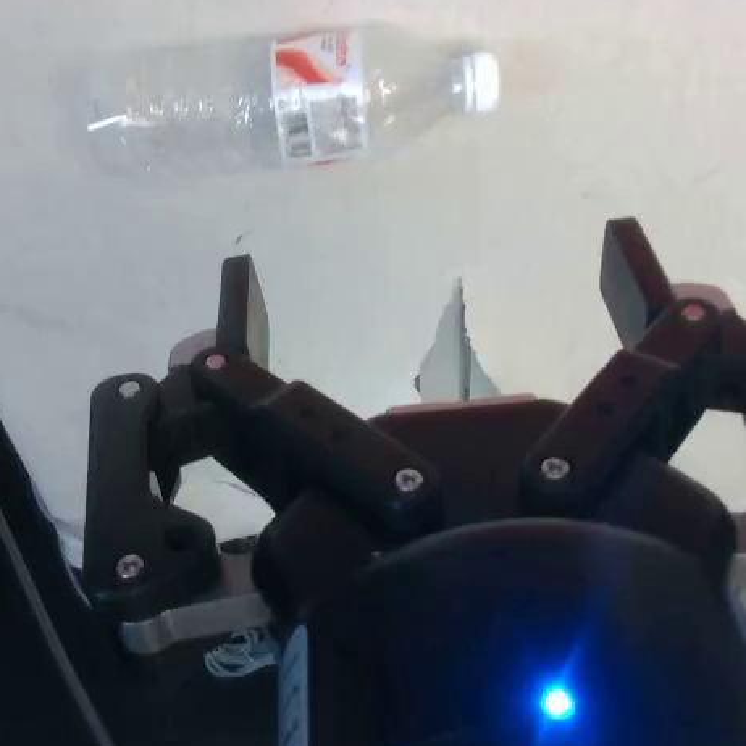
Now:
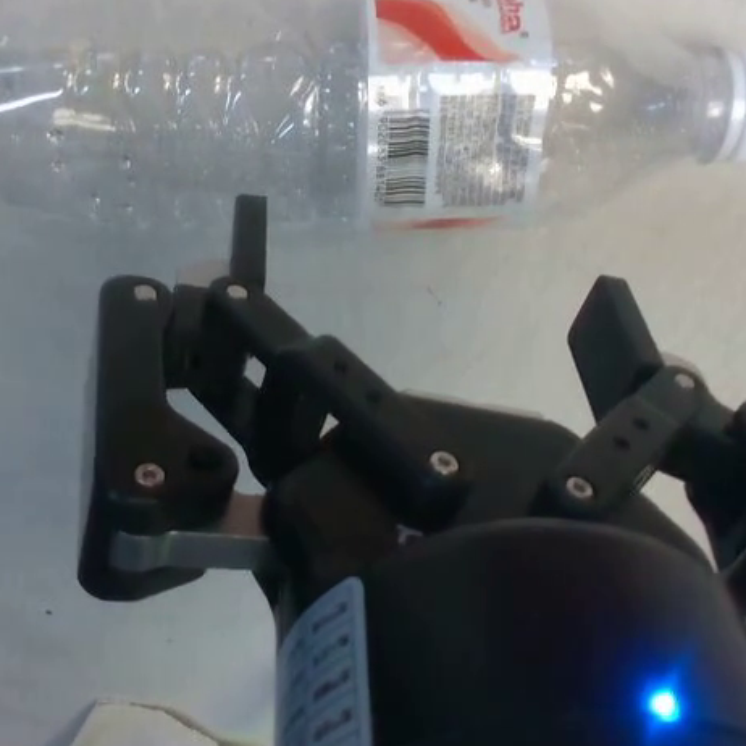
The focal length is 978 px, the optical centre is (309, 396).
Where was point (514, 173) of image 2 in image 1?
[354, 134]
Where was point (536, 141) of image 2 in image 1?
[361, 118]
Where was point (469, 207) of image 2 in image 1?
[335, 153]
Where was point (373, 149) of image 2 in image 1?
[281, 130]
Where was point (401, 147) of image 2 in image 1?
[295, 128]
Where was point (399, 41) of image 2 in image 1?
[287, 76]
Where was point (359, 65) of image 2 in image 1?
[268, 90]
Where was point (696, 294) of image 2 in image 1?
[502, 180]
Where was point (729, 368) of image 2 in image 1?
[534, 223]
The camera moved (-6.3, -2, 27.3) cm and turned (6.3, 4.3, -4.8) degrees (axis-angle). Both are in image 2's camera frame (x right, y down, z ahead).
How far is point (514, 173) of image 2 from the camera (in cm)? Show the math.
Match in image 1: (354, 134)
Lens distortion: small
Without the rotation = (354, 134) rotated by (-6.3, -4.3, 4.8) degrees = (297, 248)
Shift in x = 297 − 514 = -217 px
Pixels from centre = 297 − 309 = -12 px
Depth = (focal length × move right − pixels from centre × move ahead) / shift = (978 × (-6.3) − (-12) × 27.3) / (-217) = (-6161.4 − (-327.6)) / (-217) = -5833.8 / (-217) = 26.9 cm
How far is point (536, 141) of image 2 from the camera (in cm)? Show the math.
Match in image 1: (361, 118)
Lens distortion: small
Without the rotation = (361, 118) rotated by (-6.3, -4.3, 4.8) degrees = (305, 234)
Shift in x = 305 − 536 = -231 px
Pixels from centre = 305 − 309 = -4 px
Depth = (focal length × move right − pixels from centre × move ahead) / shift = (978 × (-6.3) − (-4) × 27.3) / (-231) = (-6161.4 − (-109.2)) / (-231) = -6052.2 / (-231) = 26.2 cm
